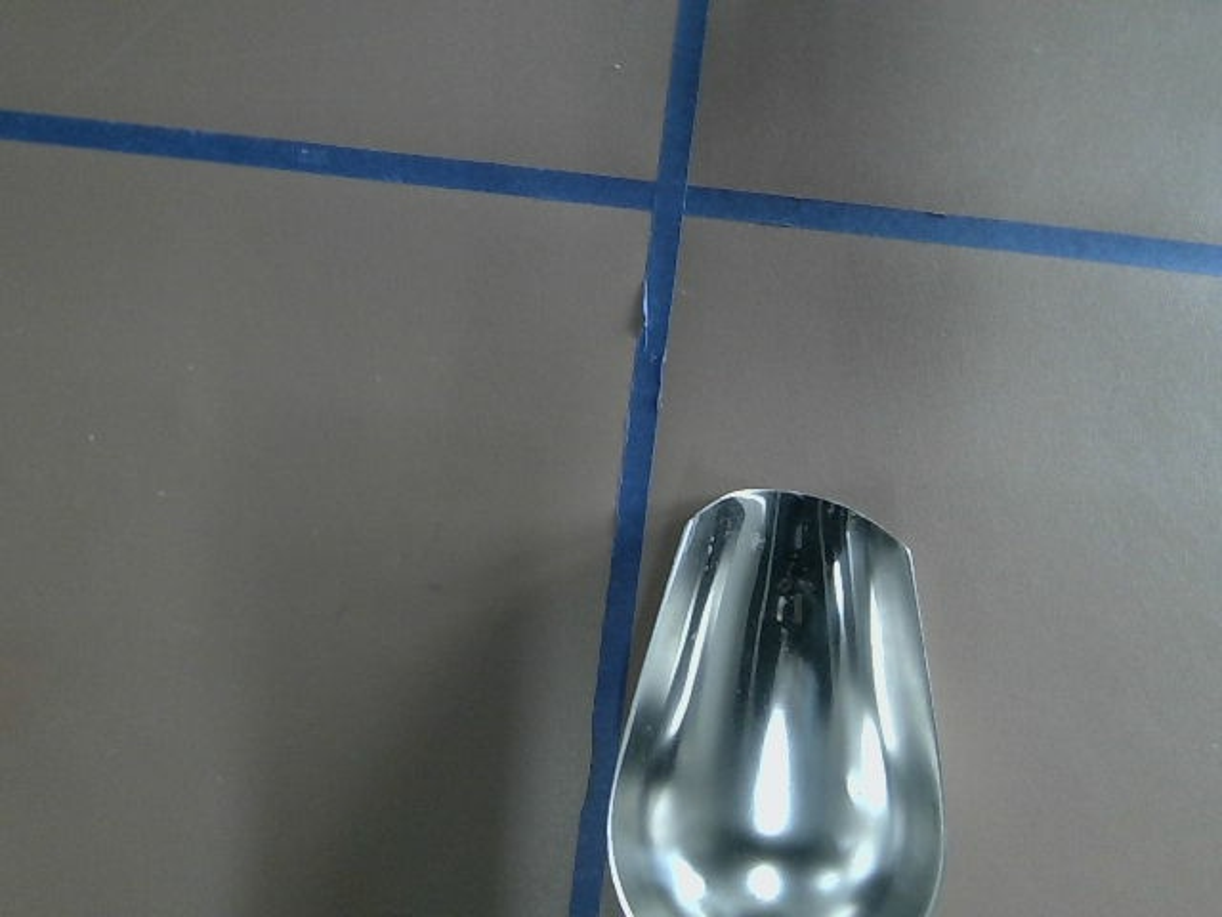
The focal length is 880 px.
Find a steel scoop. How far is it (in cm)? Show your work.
Position in the image: (783, 726)
Edge pixels: (632, 703), (932, 703)
Apparent size = 932 - 632 = 300 px
Actual size ≈ 9.5 cm
Depth = focal length · actual size / apparent size = 880 · 9.5 / 300 = 27.9 cm
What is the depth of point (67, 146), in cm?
29.6
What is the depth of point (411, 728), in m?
0.297
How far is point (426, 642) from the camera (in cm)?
29.7
